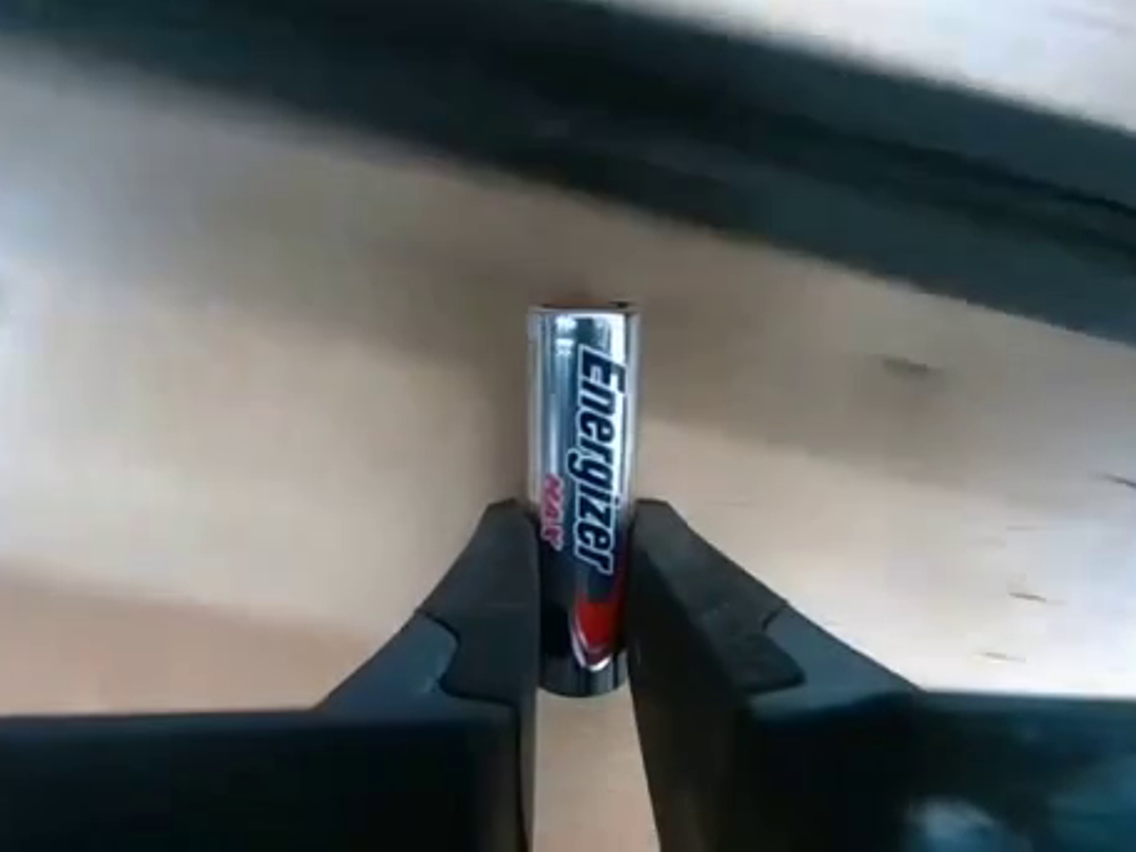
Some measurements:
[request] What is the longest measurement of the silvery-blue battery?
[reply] 4.4 centimetres.
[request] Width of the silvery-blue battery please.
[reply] 1.1 centimetres.
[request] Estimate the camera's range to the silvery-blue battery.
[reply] 8.2 centimetres.
